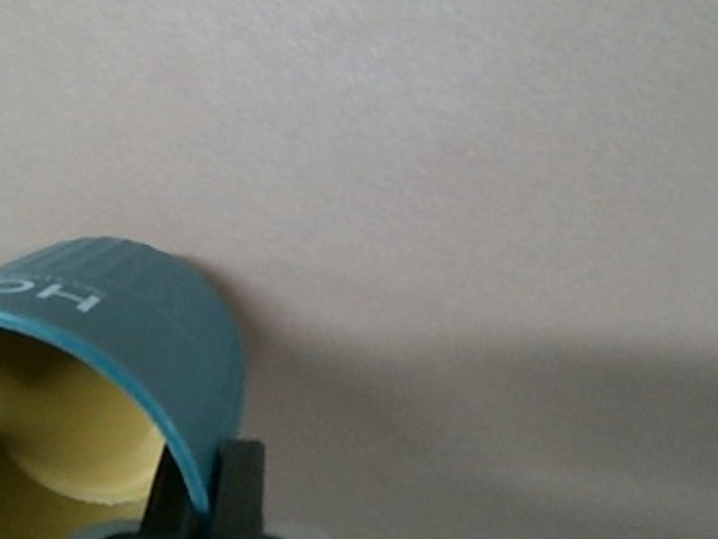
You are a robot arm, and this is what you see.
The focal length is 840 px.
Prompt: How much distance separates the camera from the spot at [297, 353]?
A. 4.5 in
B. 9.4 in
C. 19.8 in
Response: B

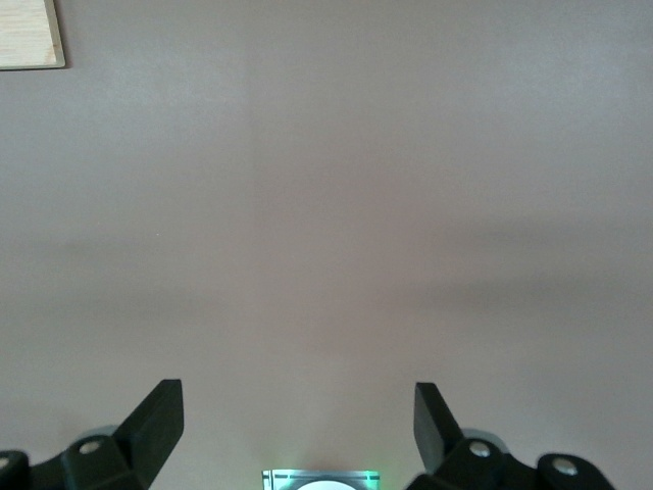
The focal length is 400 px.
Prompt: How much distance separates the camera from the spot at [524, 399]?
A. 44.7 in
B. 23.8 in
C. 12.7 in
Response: B

